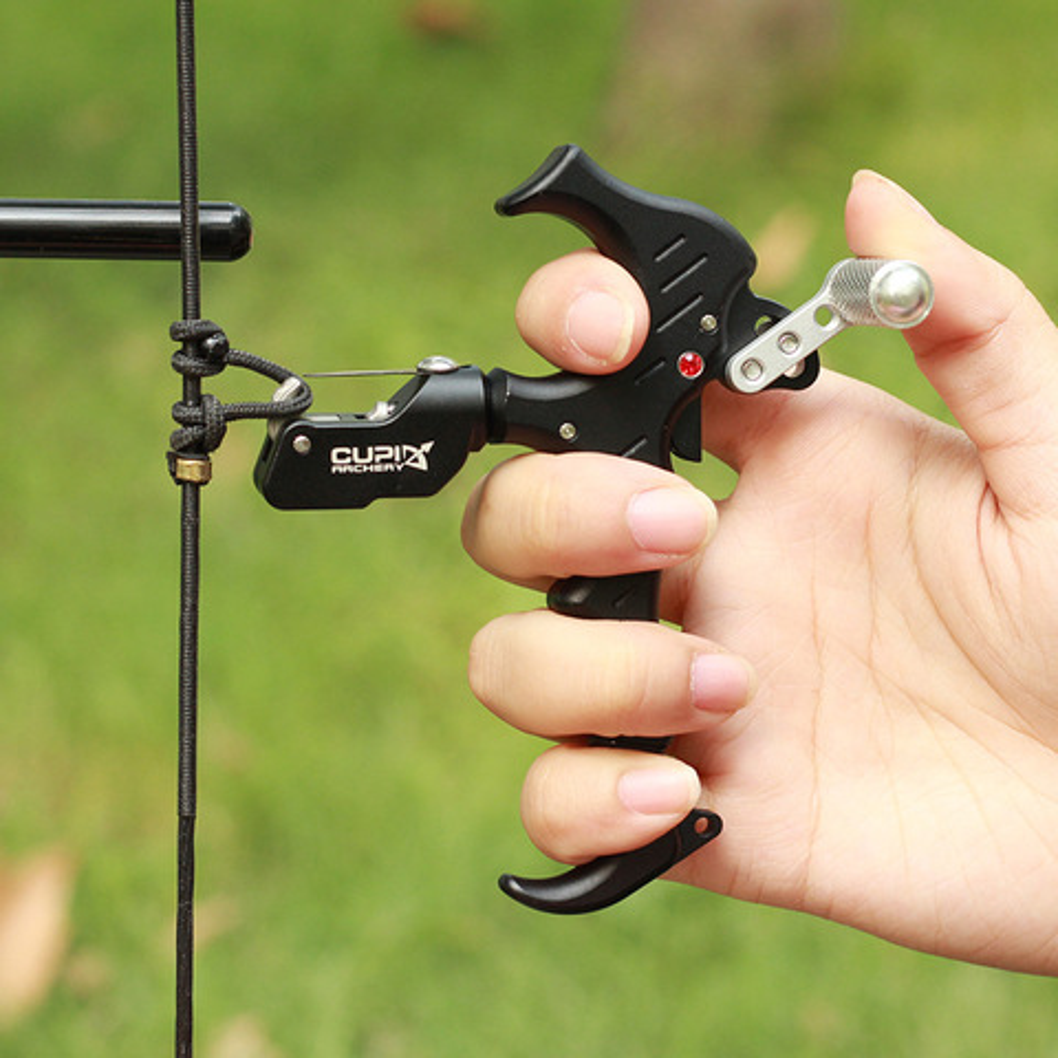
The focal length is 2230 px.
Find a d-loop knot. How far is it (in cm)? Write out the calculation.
Position in the image: (203, 411)
Edges: (192, 481), (201, 320)
Size in pixels = √((201 - 192)² + (481 - 320)²) = 161 px
True size ≈ 2.2 cm
Depth = focal length · true size / size in pixels = 2230 · 2.2 / 161 = 30.5 cm
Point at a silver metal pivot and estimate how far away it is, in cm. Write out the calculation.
Position in the image: (834, 316)
Edges: (726, 378), (924, 270)
Size in pixels = √((924 - 726)² + (378 - 270)²) = 226 px
True size ≈ 3.2 cm
Depth = focal length · true size / size in pixels = 2230 · 3.2 / 226 = 31.6 cm
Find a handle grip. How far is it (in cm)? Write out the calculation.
Position in the image: (633, 424)
Edges: (600, 907), (646, 192)
Size in pixels = √((646 - 600)² + (907 - 192)²) = 716 px
True size ≈ 10.5 cm
Depth = focal length · true size / size in pixels = 2230 · 10.5 / 716 = 32.7 cm
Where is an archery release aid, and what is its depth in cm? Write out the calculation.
Position in the image: (598, 417)
Edges: (505, 887), (717, 219)
Size in pixels = √((717 - 505)² + (887 - 219)²) = 701 px
True size ≈ 10.2 cm
Depth = focal length · true size / size in pixels = 2230 · 10.2 / 701 = 32.4 cm
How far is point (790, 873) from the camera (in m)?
0.358
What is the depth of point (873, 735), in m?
0.362
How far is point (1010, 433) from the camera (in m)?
0.342
